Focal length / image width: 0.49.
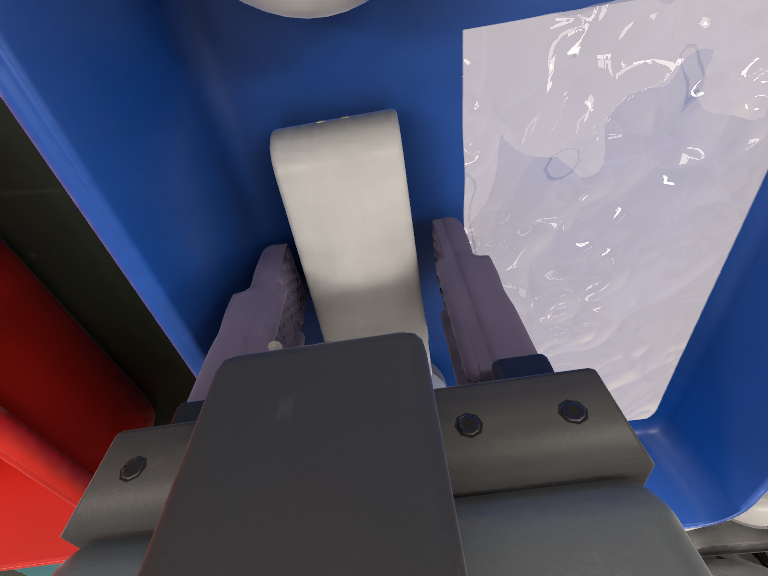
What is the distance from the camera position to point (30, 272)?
16.6 cm

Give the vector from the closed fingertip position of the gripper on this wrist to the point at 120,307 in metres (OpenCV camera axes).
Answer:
(-0.119, 0.021, 0.027)

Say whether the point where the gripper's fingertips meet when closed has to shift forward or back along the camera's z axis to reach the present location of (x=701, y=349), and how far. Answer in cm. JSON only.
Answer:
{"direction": "forward", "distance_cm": 5.2}

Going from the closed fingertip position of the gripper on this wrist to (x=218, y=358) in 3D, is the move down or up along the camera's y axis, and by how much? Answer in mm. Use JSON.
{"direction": "down", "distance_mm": 30}

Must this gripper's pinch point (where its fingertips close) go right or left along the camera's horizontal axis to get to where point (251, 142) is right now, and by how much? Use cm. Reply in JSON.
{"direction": "left", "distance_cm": 4.0}

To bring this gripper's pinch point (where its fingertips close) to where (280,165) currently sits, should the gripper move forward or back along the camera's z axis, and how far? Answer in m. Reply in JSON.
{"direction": "back", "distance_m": 0.038}

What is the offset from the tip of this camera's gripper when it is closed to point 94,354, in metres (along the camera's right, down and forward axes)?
(-0.134, 0.044, 0.030)

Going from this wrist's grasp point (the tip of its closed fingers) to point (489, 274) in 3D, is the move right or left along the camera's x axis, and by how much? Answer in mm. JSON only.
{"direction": "right", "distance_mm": 39}

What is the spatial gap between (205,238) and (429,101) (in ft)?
0.288

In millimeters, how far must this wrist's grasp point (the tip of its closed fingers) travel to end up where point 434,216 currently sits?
34

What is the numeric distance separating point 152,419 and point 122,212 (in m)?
0.170

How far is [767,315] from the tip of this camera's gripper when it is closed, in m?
0.182

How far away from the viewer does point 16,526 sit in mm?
203

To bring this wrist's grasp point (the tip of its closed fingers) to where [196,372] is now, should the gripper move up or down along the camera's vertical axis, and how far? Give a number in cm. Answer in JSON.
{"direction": "down", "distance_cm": 3.9}

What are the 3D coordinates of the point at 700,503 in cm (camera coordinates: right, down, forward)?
(18.9, 12.9, 23.0)

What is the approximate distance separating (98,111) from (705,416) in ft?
1.001

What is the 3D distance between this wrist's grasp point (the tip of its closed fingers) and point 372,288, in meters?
0.020

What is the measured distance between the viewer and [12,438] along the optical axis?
0.132 meters

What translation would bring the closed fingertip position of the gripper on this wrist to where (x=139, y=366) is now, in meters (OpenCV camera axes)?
(-0.125, 0.054, 0.052)

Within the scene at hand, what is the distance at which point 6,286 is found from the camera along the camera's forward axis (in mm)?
152
